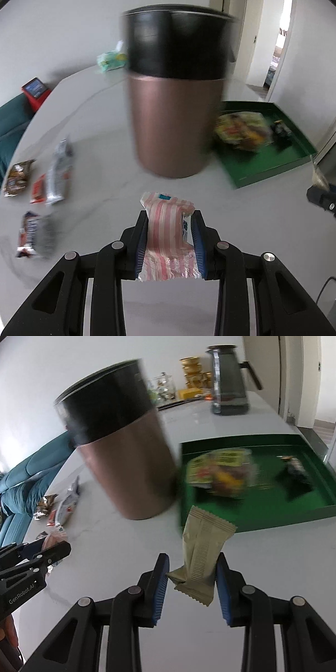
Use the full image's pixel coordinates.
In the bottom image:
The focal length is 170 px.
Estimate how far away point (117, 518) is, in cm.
30.8
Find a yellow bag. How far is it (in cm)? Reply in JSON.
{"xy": [221, 472], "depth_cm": 25.4}
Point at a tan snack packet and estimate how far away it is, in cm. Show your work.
Pixel: (204, 549)
Endpoints: (187, 595), (215, 515)
Size in pixels = sqrt((215 - 187)^2 + (595 - 515)^2) = 85 px
Actual size: about 5.7 cm
Depth = focal length * actual size / size in pixels = 170 * 5.7 / 85 = 11.4 cm
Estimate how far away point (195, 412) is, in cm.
52.8
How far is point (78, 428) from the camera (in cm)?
15.2
